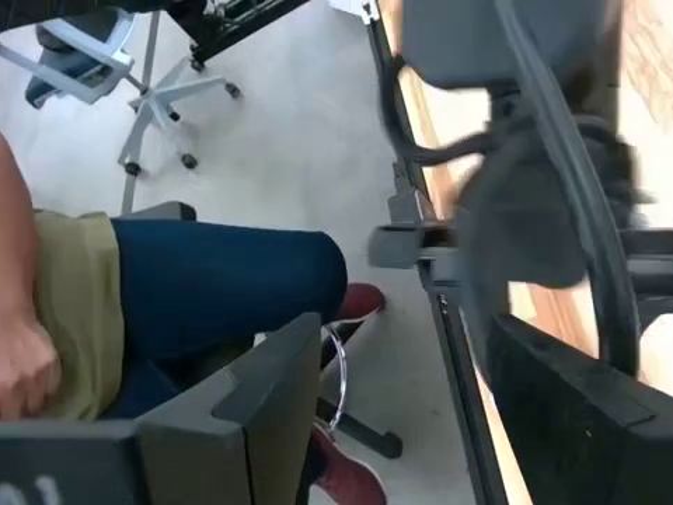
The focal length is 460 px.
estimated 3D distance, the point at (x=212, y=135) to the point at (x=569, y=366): 2593 mm
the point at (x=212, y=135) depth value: 2483 mm
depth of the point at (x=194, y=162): 2468 mm
